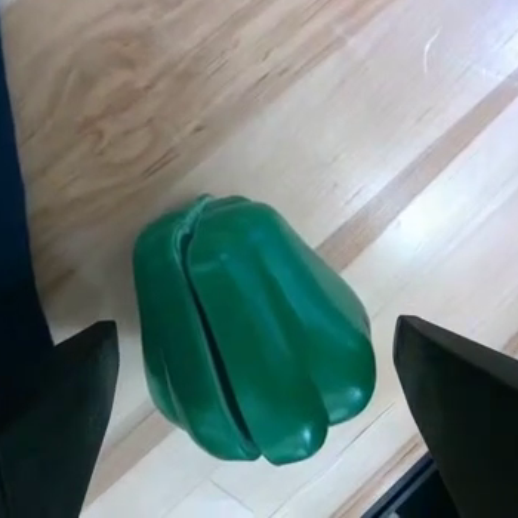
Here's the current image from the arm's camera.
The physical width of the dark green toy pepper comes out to 52 millimeters.
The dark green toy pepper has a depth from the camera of 86 millimeters.
